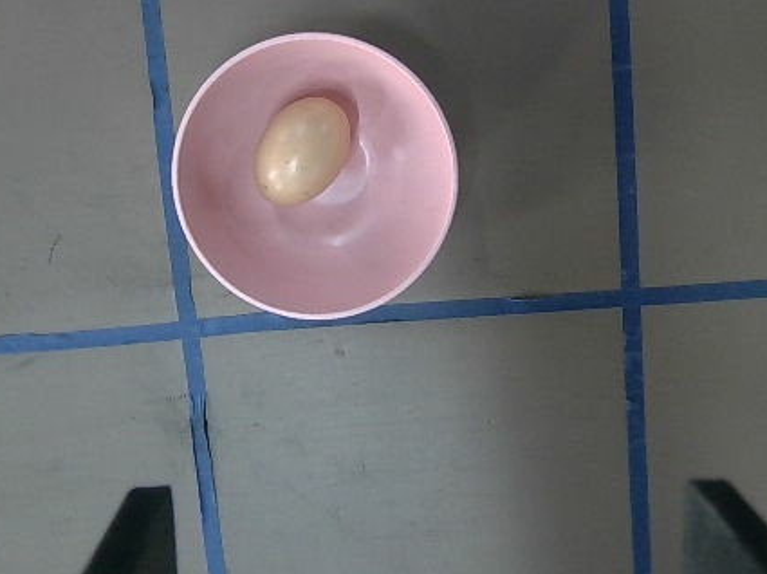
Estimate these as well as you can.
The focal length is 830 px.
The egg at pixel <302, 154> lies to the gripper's left.
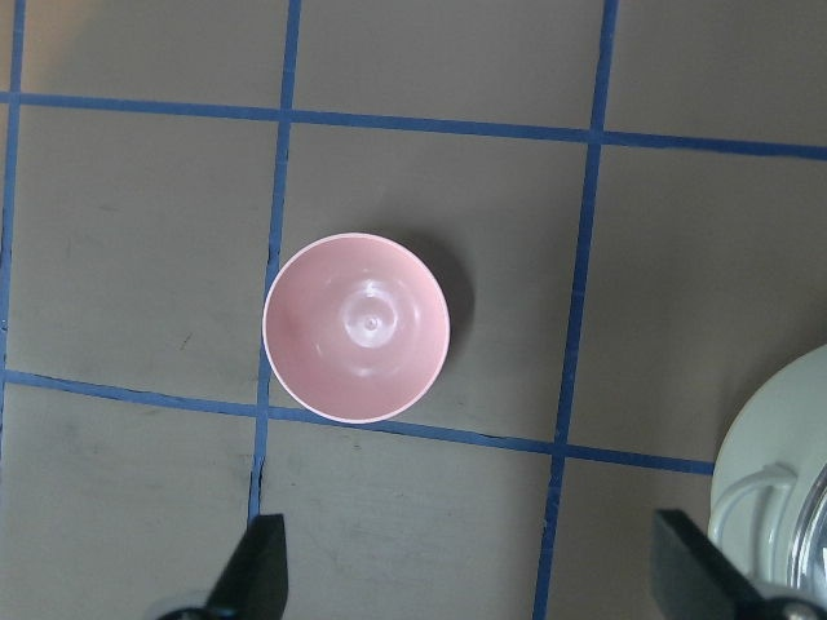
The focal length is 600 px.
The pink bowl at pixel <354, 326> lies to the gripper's left.
